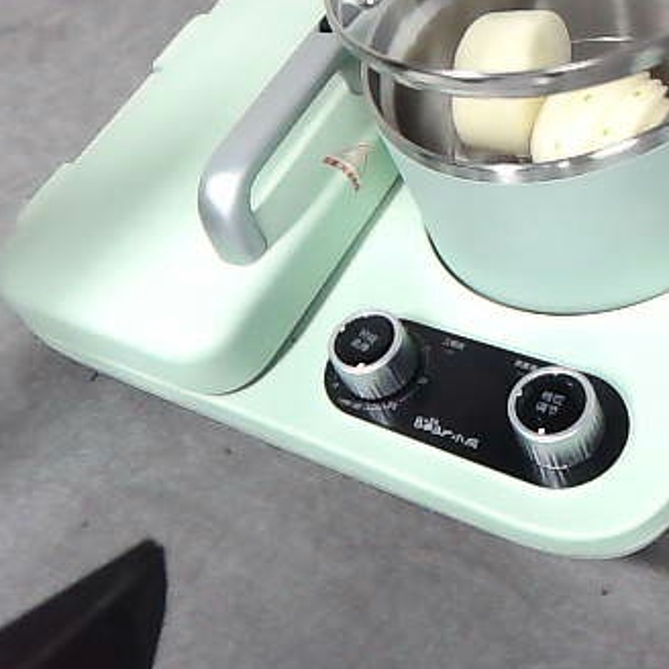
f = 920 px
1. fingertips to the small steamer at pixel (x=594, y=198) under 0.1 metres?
No.
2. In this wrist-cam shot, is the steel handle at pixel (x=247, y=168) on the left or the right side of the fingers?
left
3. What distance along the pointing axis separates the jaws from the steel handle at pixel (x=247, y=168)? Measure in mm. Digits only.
281
